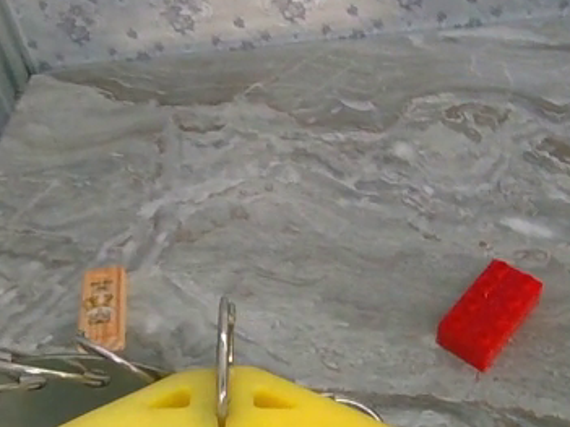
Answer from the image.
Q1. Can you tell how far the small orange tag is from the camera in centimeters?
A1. Roughly 42.6 centimeters.

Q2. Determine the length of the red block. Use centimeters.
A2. Around 6.3 centimeters, longest side.

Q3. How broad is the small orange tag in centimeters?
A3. I'd say 3.1 centimeters.

